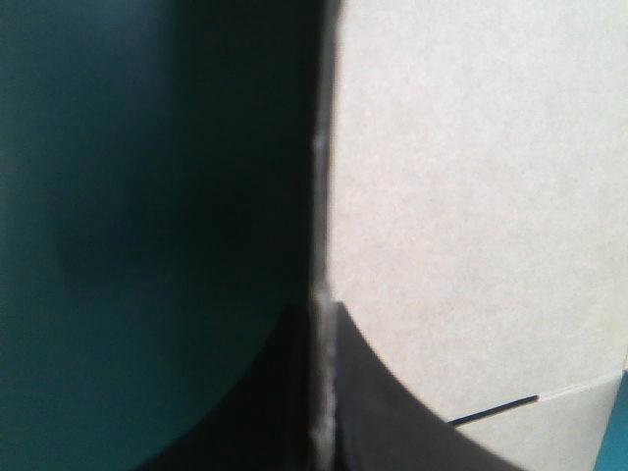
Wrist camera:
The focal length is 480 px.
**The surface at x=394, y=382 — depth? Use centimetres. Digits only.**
8.2

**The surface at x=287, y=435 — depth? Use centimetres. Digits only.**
6.6

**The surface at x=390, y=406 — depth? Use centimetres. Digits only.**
7.3

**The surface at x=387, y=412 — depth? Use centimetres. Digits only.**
7.2

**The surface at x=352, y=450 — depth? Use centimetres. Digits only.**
6.2

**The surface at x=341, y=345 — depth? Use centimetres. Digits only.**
9.3

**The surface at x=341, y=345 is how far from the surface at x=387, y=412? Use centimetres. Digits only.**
2.2

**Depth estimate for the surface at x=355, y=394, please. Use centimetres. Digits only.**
7.7

